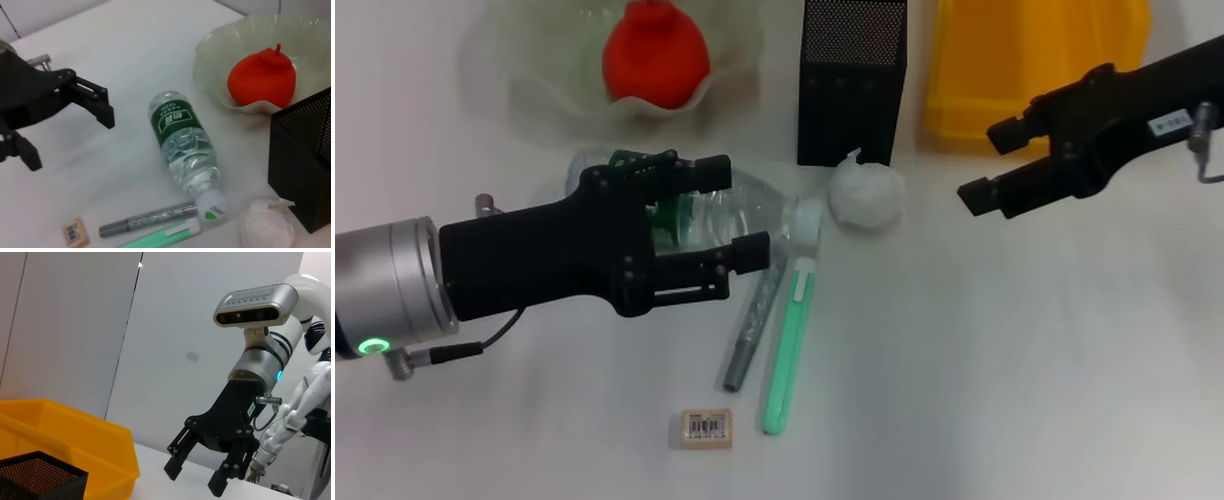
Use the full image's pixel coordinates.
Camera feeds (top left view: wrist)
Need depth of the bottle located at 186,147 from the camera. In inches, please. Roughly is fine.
roughly 14 in
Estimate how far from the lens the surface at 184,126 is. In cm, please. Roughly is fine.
roughly 36 cm
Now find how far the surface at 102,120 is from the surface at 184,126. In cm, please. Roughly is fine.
roughly 9 cm
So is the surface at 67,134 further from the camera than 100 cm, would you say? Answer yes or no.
no
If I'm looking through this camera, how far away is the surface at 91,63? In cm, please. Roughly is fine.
roughly 61 cm
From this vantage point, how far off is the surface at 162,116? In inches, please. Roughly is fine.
roughly 15 in
